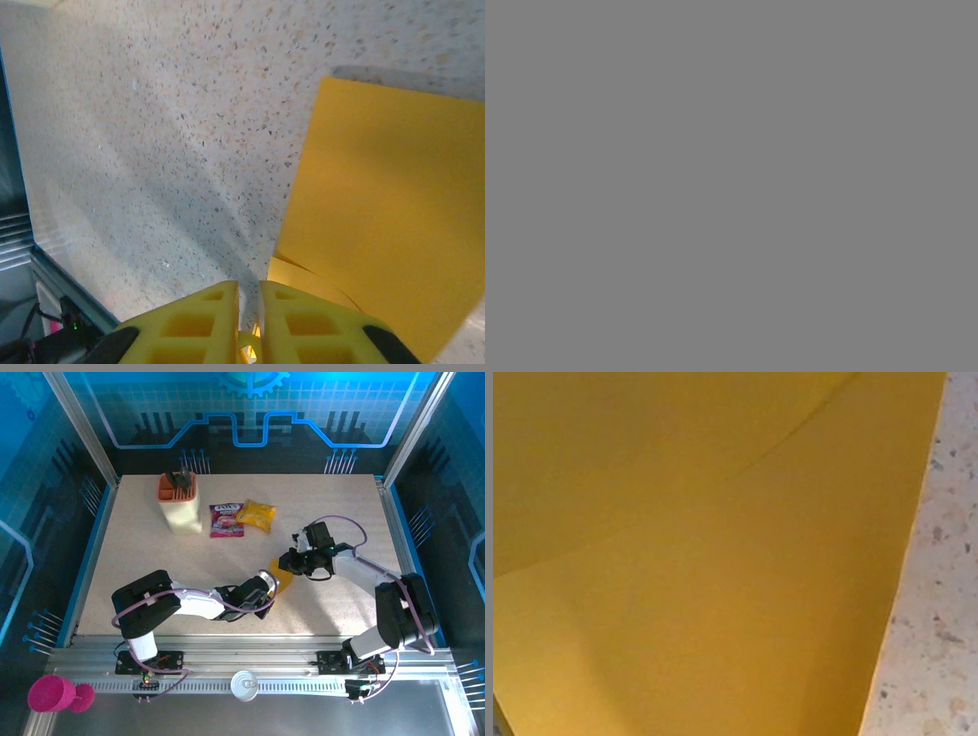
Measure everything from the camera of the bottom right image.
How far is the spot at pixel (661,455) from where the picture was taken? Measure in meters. 0.117 meters
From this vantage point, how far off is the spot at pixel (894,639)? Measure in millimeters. 109 millimeters
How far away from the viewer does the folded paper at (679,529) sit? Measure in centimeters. 11.2 centimeters
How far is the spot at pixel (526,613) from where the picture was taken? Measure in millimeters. 105 millimeters
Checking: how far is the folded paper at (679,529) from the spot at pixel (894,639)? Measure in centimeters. 4.1 centimeters
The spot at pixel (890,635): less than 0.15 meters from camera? Yes
